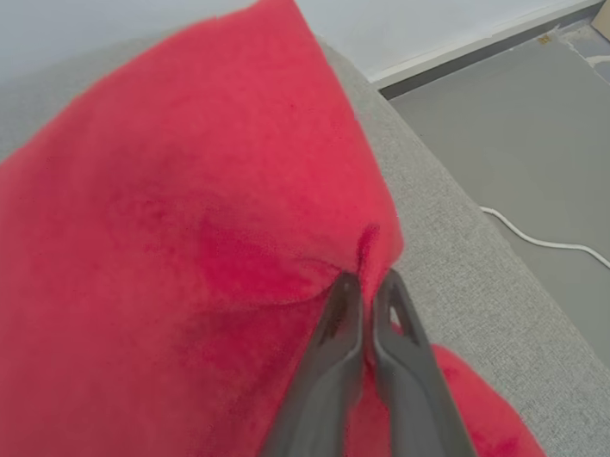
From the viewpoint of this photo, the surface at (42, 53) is 403 millimeters away.
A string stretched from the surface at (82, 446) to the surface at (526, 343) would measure 200 millimeters.
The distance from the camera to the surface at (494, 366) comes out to 201 millimeters.
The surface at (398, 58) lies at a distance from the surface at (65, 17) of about 386 millimeters.
